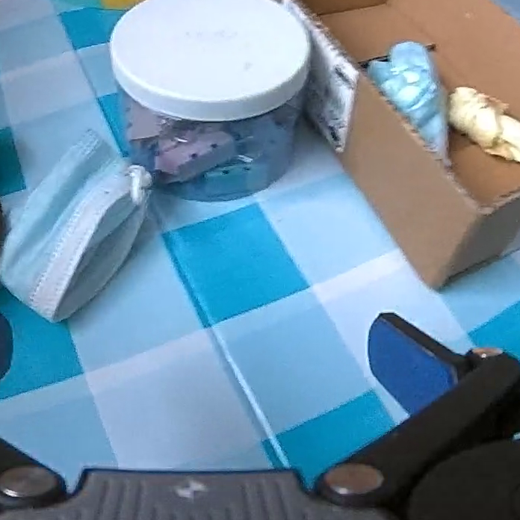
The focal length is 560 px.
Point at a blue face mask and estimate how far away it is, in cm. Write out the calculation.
Position in the image: (77, 233)
Edges: (15, 297), (129, 164)
Apparent size = sqrt((129 - 15)^2 + (297 - 164)^2) = 175 px
Real size: about 8.2 cm
Depth = focal length * real size / apparent size = 560 * 8.2 / 175 = 26.2 cm
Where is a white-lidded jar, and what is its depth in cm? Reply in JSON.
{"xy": [210, 91], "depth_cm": 24.3}
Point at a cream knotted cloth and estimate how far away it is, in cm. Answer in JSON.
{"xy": [495, 131], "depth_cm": 28.5}
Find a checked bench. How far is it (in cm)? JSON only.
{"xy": [257, 320], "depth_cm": 24.6}
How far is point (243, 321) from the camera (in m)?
0.25
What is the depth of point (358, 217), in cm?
28.3
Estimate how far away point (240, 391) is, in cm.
22.4
